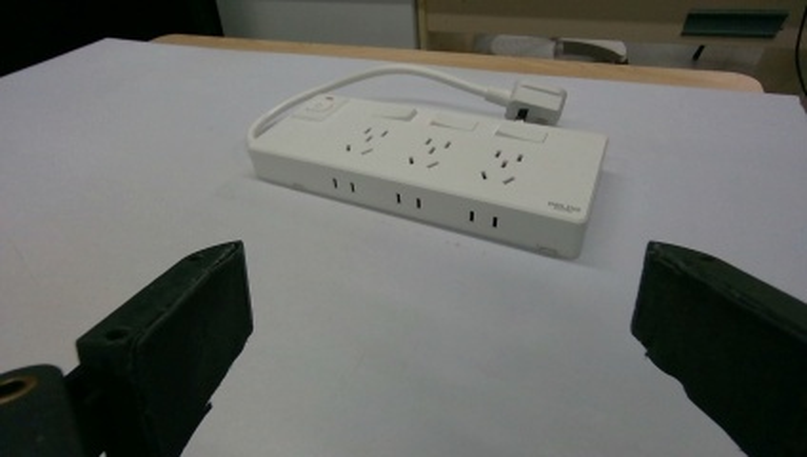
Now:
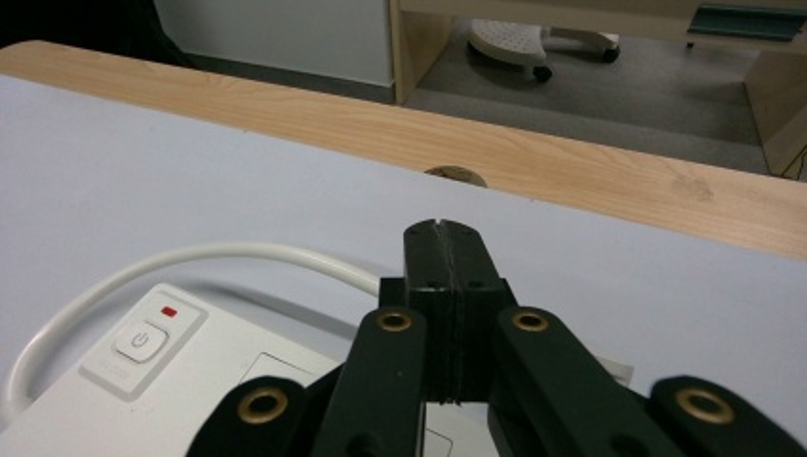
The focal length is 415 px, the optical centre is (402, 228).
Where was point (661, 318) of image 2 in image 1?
[596, 110]
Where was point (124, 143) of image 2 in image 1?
[264, 67]
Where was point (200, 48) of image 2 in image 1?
hidden
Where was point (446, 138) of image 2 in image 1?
[470, 63]
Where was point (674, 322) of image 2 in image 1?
[603, 111]
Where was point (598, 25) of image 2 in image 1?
[601, 33]
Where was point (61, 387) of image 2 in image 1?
[286, 120]
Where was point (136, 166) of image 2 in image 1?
[276, 75]
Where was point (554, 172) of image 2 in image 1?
[543, 74]
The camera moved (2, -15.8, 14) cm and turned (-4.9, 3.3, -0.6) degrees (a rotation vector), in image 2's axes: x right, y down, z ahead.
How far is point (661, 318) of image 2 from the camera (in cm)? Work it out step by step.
In image 1: (596, 110)
Lens distortion: small
Corrected for the turn = (596, 110) rotated by (4.9, -3.3, 0.6) degrees = (574, 76)
Shift in y = 76 - 318 = -242 px
Pixels from centre = 76 - 228 = -152 px
Depth = (focal length * move down - pixels from centre * move ahead) / shift = (415 * (-15.8) - (-152) * 14) / (-242) = (-6557 - (-2128)) / (-242) = -4429 / (-242) = 18.3 cm
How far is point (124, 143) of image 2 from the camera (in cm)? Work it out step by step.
In image 1: (264, 67)
Lens distortion: small
Corrected for the turn = (264, 67) rotated by (4.9, -3.3, 0.6) degrees = (233, 19)
Shift in y = 19 - 143 = -124 px
Pixels from centre = 19 - 228 = -209 px
Depth = (focal length * move down - pixels from centre * move ahead) / shift = (415 * (-15.8) - (-209) * 14) / (-124) = (-6557 - (-2926)) / (-124) = -3631 / (-124) = 29.3 cm
